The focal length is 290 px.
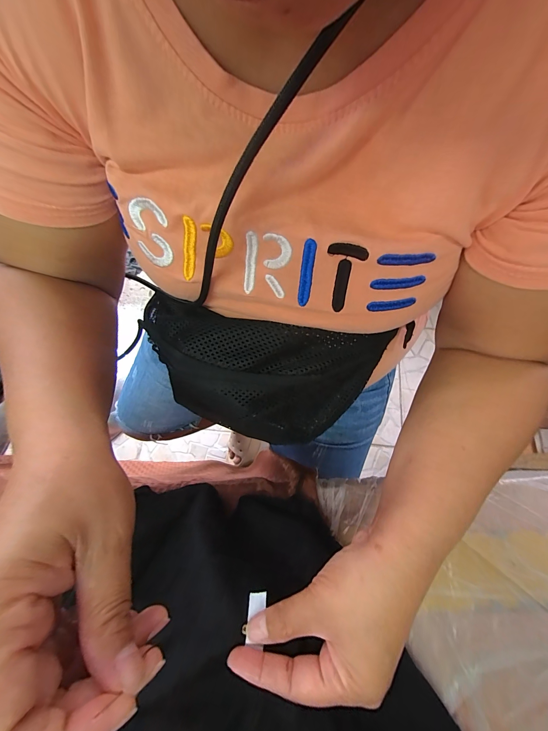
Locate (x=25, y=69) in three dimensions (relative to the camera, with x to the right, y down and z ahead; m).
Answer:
(-0.117, -0.139, 0.138)

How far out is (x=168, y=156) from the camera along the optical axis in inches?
6.35

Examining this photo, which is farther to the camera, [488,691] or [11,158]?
[488,691]

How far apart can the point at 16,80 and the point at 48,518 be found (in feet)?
0.665

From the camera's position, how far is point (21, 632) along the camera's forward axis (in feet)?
0.323

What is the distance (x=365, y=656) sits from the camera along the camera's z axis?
15.7 centimetres

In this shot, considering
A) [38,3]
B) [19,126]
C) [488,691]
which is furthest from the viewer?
[488,691]

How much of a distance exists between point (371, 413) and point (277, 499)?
0.235 metres

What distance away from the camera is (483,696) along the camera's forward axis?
0.256 meters

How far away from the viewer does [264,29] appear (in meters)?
0.135

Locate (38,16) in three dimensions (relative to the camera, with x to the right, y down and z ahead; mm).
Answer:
(-102, -152, 127)

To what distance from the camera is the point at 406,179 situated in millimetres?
147

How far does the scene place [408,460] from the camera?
21.4 cm

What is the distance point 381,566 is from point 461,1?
257 millimetres

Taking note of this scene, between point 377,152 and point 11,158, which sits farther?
point 11,158

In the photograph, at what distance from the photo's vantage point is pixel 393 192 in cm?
15.3

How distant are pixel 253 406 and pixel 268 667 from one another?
0.165 m

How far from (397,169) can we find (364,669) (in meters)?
0.260

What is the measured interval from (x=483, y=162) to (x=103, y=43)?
7.11 inches

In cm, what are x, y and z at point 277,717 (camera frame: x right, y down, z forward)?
(0.3, 28.1, 23.4)

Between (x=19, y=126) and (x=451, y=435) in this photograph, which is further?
(x=451, y=435)

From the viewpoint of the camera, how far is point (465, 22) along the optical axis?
11.1 cm

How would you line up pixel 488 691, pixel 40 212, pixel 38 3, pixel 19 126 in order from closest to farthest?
1. pixel 38 3
2. pixel 19 126
3. pixel 40 212
4. pixel 488 691
